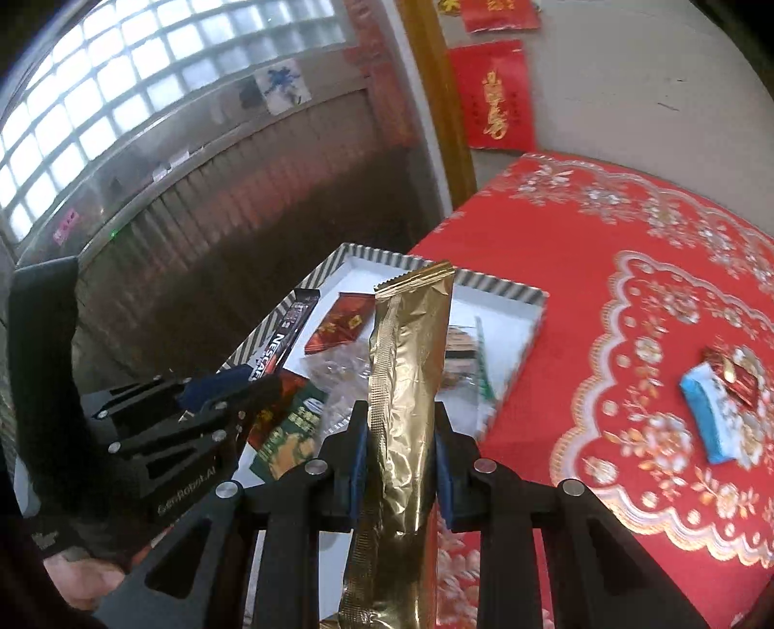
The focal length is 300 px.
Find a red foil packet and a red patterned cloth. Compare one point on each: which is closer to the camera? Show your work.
Red foil packet: at (350, 311), depth: about 26.3 cm
Red patterned cloth: at (619, 424), depth: about 15.9 cm
Depths: 15.9 < 26.3
Answer: red patterned cloth
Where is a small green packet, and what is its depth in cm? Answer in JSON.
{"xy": [289, 444], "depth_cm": 20.9}
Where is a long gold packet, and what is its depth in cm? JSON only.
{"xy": [391, 564], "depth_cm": 7.5}
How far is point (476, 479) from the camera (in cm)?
7.3
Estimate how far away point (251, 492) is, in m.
0.069
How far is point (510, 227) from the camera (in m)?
0.328
